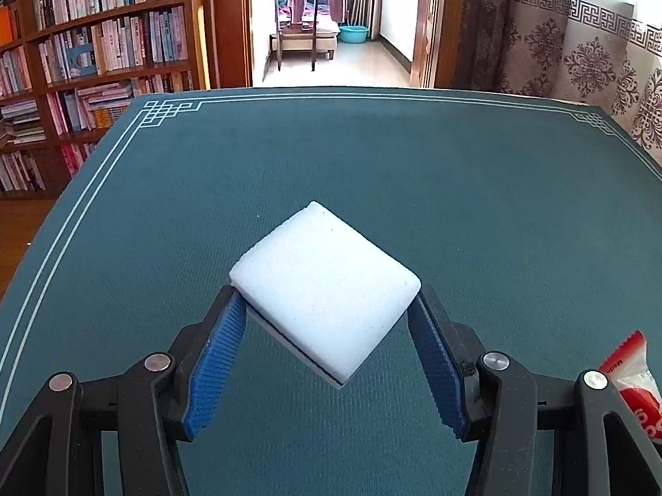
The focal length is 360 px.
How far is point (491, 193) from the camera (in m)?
0.301
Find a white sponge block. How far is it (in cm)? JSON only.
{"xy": [319, 284], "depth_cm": 11.1}
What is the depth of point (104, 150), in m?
0.338
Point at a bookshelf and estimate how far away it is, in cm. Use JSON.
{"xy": [143, 33], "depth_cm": 109.4}
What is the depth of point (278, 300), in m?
0.106
